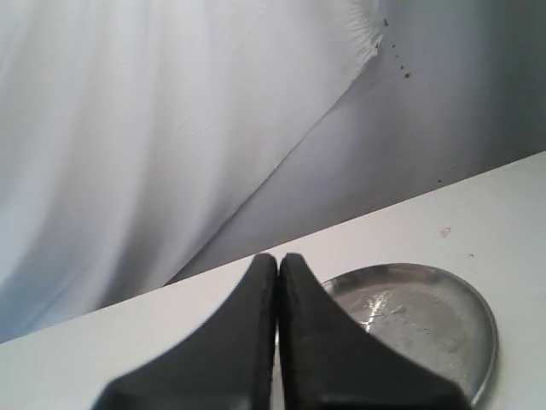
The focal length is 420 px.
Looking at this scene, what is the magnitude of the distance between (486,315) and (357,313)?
142 millimetres

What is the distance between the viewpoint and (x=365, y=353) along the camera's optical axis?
0.071 metres

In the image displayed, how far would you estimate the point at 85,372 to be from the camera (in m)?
0.654

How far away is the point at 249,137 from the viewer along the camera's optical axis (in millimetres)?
897

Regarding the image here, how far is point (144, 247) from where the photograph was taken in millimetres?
1042

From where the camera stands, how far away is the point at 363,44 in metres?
0.802

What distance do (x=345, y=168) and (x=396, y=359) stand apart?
859 mm

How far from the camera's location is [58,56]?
85.5cm

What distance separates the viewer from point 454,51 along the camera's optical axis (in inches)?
31.14

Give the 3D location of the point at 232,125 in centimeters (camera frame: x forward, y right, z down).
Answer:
(88.9, -8.4, -13.1)

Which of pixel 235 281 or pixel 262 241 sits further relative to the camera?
pixel 262 241

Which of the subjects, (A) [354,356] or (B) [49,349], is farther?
(B) [49,349]

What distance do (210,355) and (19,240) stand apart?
118.1 centimetres

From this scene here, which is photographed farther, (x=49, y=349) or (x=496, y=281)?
(x=49, y=349)

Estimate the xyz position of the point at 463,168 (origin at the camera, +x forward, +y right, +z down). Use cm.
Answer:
(88.6, 40.1, -4.0)

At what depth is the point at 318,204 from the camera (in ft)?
3.144

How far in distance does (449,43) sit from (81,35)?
705mm

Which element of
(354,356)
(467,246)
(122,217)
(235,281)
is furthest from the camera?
(122,217)

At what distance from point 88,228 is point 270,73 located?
58.3cm

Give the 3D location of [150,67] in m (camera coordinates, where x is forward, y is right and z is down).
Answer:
(0.850, -0.244, -0.243)

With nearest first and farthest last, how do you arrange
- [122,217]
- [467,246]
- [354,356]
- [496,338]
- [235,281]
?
1. [354,356]
2. [496,338]
3. [467,246]
4. [235,281]
5. [122,217]

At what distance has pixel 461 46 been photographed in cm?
78.6

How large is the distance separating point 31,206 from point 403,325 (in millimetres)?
921
